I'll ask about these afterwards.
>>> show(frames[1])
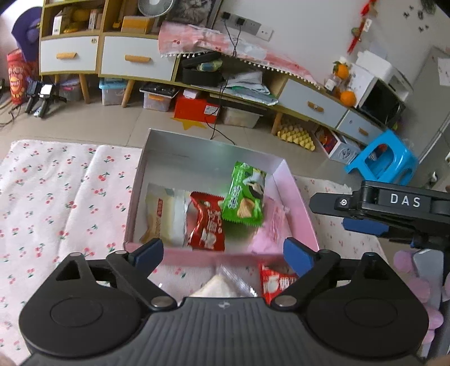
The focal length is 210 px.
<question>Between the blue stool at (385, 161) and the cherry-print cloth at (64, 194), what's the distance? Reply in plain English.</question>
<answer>That's roughly 1.743 m.</answer>
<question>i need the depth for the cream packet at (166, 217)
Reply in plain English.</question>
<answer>It's roughly 0.243 m from the lens.</answer>
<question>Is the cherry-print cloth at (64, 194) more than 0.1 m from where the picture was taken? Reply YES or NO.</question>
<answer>YES</answer>
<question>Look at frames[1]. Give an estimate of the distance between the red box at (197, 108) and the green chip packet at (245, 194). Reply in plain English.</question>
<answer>I'd say 0.840 m.</answer>
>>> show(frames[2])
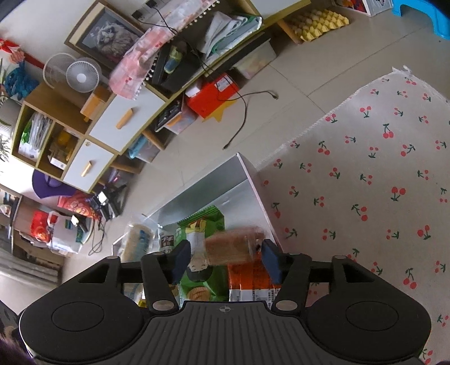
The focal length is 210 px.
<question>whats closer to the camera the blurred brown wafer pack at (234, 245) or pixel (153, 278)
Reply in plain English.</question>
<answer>Pixel (153, 278) is nearer.</answer>
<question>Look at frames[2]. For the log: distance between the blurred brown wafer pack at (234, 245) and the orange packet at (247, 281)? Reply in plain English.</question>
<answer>Around 0.046 m.</answer>
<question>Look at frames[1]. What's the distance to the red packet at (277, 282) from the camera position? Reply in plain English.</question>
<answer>I'd estimate 0.239 m.</answer>
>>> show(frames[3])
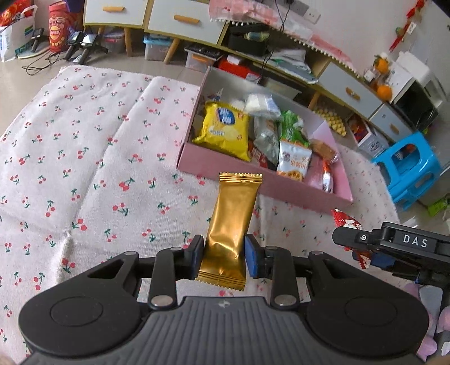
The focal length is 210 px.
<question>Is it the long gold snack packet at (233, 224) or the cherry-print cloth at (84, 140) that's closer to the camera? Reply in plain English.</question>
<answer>Closer: the long gold snack packet</answer>
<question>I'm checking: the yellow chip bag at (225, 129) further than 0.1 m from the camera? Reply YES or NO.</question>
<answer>YES</answer>
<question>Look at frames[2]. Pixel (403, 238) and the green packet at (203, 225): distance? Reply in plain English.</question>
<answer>The distance is about 0.188 m.</answer>
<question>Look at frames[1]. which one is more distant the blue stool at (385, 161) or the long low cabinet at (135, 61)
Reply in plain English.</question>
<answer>That's the blue stool.</answer>
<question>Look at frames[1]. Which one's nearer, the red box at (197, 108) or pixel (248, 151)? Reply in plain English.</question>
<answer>Pixel (248, 151).</answer>
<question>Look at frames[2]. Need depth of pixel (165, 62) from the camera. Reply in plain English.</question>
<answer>The camera is 0.661 m from pixel (165, 62).</answer>
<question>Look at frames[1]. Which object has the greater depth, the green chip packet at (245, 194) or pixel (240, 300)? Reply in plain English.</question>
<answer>The green chip packet at (245, 194).</answer>
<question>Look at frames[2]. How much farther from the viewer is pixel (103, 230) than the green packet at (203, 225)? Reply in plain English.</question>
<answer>1.007 m farther.</answer>
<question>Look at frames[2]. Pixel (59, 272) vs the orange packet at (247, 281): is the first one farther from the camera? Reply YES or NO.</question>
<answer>YES</answer>
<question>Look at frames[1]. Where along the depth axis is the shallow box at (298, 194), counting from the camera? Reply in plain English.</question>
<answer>0.326 m or so.</answer>
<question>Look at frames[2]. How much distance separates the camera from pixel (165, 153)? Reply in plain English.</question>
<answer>1.046 m from the camera.</answer>
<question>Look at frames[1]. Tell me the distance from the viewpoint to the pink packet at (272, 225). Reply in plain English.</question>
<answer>0.281 m.</answer>
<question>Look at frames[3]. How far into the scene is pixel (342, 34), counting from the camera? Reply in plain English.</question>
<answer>It's 0.840 m away.</answer>
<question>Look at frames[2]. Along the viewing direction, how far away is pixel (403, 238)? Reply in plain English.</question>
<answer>Roughly 0.126 m.</answer>
